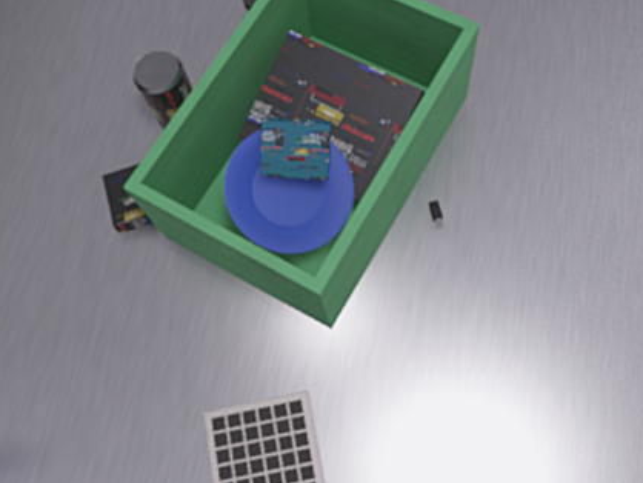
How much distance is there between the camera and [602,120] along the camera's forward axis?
3.280ft

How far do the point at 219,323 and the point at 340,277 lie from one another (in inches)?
8.06

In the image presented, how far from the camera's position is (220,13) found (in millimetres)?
1114

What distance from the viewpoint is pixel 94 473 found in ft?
2.968

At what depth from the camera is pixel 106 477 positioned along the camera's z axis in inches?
35.50

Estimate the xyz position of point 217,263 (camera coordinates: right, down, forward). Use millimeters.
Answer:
(-135, 29, 958)

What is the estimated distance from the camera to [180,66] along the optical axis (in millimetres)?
947

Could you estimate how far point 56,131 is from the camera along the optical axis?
107.0 centimetres

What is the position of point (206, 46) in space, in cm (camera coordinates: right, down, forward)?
(-17.2, -29.1, 109.6)

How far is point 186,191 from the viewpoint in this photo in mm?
957

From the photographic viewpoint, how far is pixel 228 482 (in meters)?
0.871

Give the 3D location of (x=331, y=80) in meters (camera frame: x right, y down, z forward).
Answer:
(0.013, -0.207, 0.940)

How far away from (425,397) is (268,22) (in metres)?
0.509

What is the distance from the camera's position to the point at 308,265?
0.965 m
